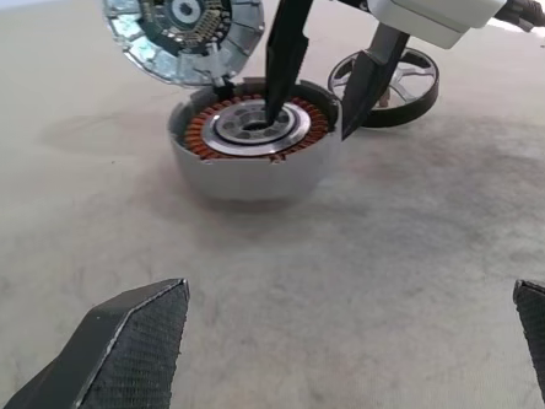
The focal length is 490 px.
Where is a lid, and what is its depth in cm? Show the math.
Pixel: (183, 16)
Edges: (108, 22), (263, 22)
Apparent size = 263 - 108 = 155 px
Actual size ≈ 7.6 cm
Distance = focal length × actual size / apparent size = 490 × 7.6 / 155 = 24.0 cm
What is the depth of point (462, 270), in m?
0.225
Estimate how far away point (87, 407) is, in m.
0.061
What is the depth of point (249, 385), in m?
0.174
